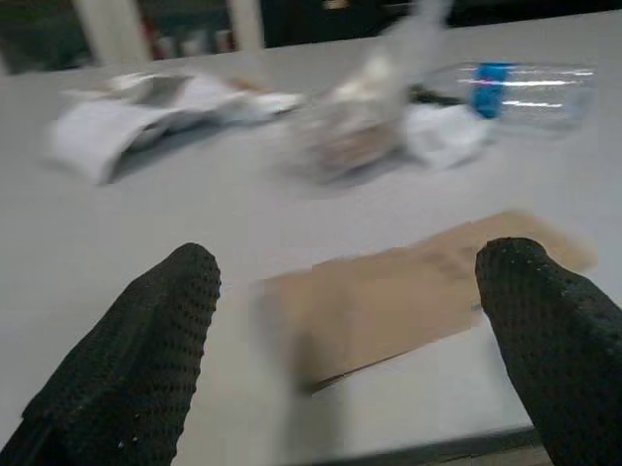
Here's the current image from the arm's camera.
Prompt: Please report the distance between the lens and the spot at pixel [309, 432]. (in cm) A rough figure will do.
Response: 15

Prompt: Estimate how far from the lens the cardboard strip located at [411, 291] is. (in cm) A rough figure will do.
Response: 20

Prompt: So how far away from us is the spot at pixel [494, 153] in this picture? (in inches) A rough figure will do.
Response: 13

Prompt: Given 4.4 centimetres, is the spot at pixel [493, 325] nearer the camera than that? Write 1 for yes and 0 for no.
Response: 0

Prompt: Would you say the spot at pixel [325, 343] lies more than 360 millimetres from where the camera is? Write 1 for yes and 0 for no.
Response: 0

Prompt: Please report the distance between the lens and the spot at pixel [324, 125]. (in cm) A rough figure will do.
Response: 27

